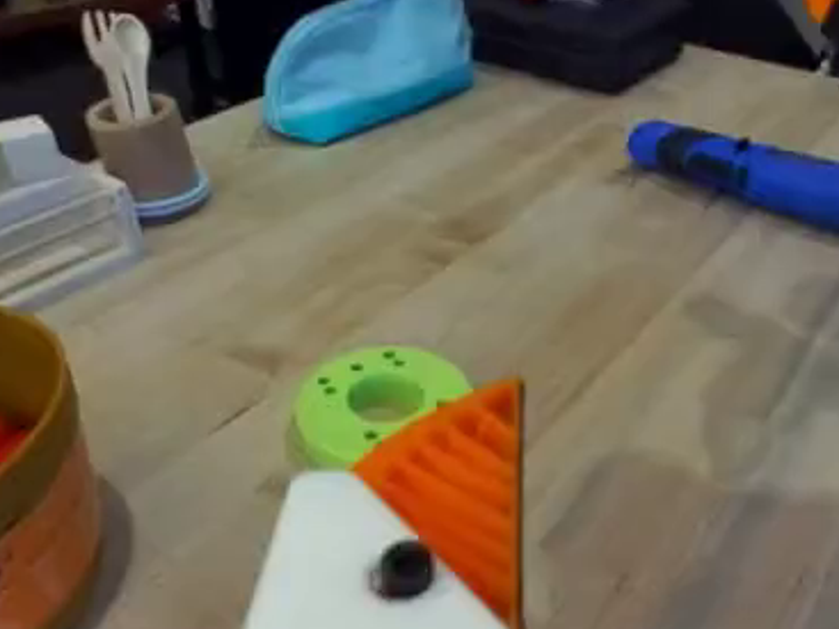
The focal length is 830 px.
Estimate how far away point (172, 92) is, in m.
2.965
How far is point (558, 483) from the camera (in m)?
0.396
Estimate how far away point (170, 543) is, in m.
0.359
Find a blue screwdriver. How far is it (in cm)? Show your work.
Location: (808, 188)
Endpoints: (764, 206), (782, 152)
Size in the image = √((782 - 764)² + (206 - 152)²) = 57 px
Real size ≈ 4.0 cm
Distance = focal length · real size / size in the image = 830 · 4.0 / 57 = 58.2 cm
